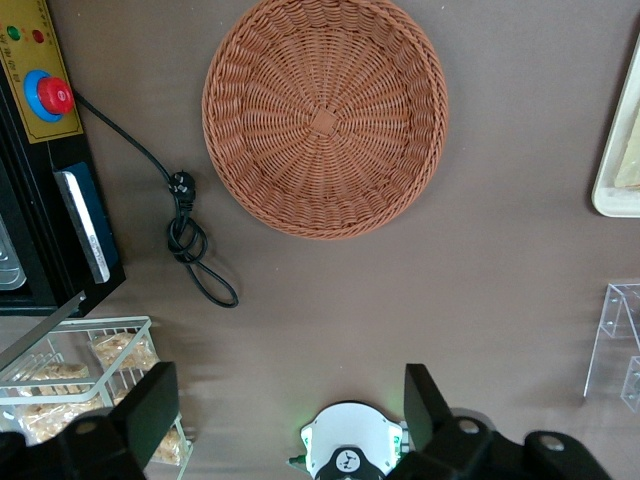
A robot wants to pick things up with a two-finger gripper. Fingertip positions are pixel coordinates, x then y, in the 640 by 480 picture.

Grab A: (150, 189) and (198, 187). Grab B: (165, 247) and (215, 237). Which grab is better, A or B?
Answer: B

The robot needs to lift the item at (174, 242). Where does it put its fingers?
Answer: [[165, 218], [216, 243]]

